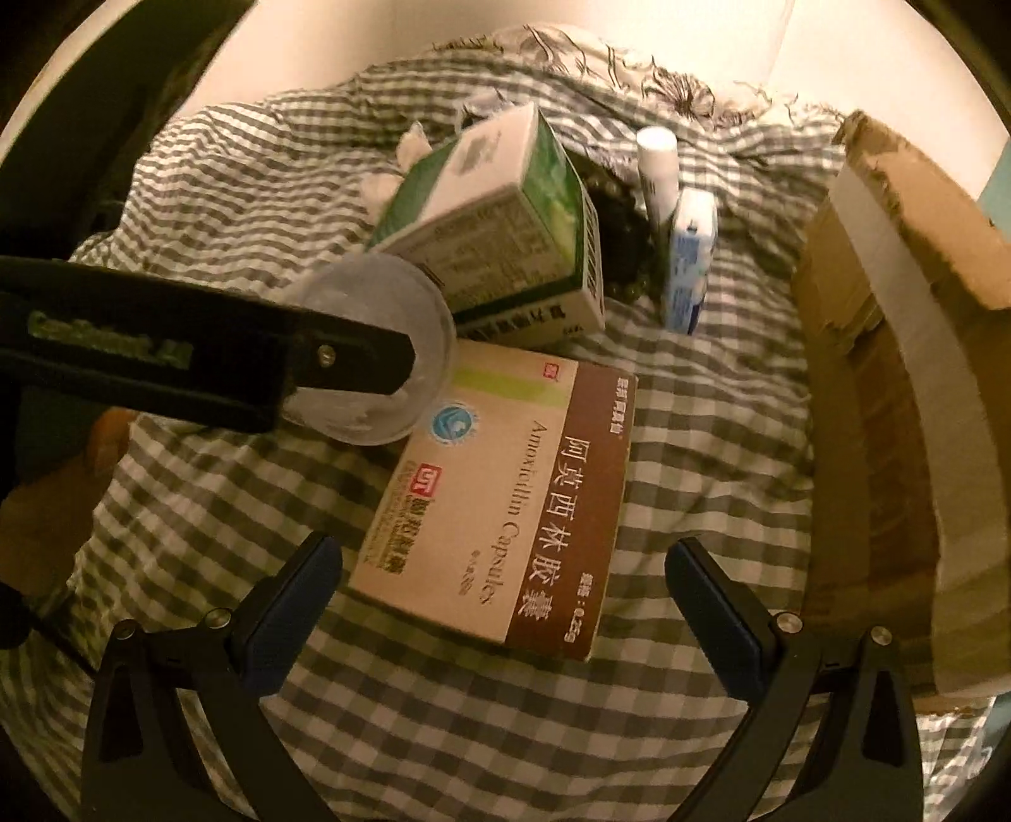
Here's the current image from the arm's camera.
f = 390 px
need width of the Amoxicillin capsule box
From the image, the width of the Amoxicillin capsule box is estimated at 6.4 centimetres.
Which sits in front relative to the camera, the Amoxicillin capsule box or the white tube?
Checking the Amoxicillin capsule box against the white tube, the one with less depth is the Amoxicillin capsule box.
